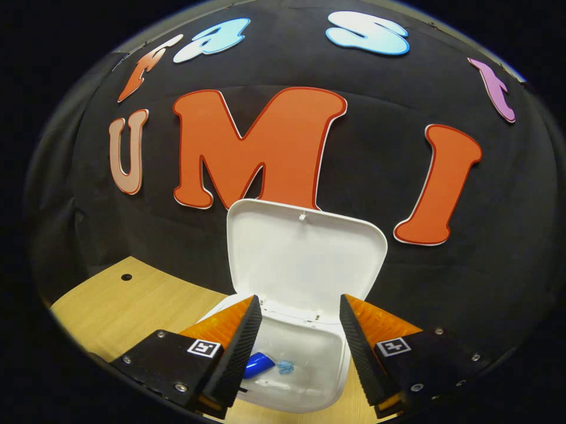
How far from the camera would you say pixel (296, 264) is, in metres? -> ~0.204 m
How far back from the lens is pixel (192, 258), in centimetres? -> ~50.9 cm
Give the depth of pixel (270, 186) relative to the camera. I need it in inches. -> ~13.4 in
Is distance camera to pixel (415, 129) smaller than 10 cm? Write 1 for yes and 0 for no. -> 0
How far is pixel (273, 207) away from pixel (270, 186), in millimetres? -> ~158 mm
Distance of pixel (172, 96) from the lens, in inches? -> ~11.6 in
